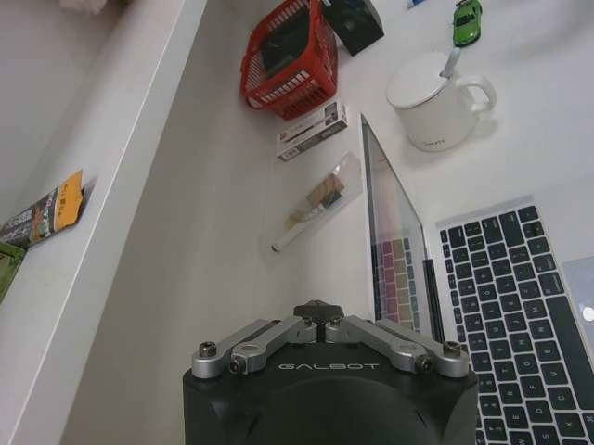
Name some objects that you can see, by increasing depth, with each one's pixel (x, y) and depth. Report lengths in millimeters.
- orange black snack package: [58, 210], 209 mm
- green package: [11, 257], 242 mm
- black item: [575, 357], 303 mm
- black item: [510, 302], 351 mm
- silver laptop: [511, 282], 358 mm
- black item: [520, 254], 365 mm
- black item: [502, 267], 370 mm
- black item: [526, 214], 379 mm
- black item: [496, 251], 381 mm
- black item: [510, 224], 385 mm
- black item: [479, 260], 388 mm
- black item: [491, 229], 394 mm
- black item: [459, 255], 404 mm
- white mug: [436, 112], 435 mm
- green toy car: [467, 15], 542 mm
- small white box: [327, 120], 647 mm
- red plastic basket: [310, 81], 659 mm
- black item: [356, 23], 670 mm
- black item: [284, 44], 762 mm

